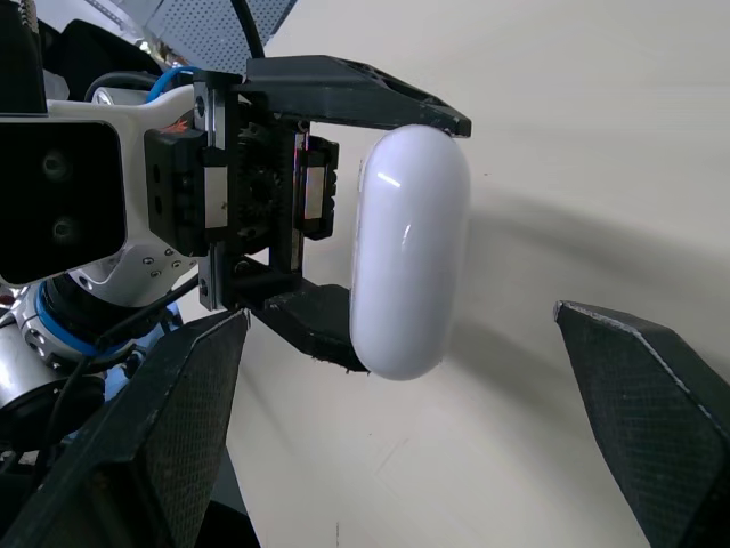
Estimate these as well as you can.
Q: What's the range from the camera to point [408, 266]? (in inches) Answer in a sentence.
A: Measured from the camera, point [408, 266] is 3.2 in away.
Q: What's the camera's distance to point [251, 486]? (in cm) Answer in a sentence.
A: From the lens, point [251, 486] is about 26.4 cm away.
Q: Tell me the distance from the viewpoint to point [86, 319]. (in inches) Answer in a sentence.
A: Point [86, 319] is at a depth of 9.8 in.
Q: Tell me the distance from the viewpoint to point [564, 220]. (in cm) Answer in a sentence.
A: The distance between the lens and point [564, 220] is 20.2 cm.
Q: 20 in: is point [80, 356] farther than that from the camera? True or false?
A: False
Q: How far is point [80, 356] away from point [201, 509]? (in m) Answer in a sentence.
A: The Euclidean distance from point [80, 356] to point [201, 509] measures 0.238 m.
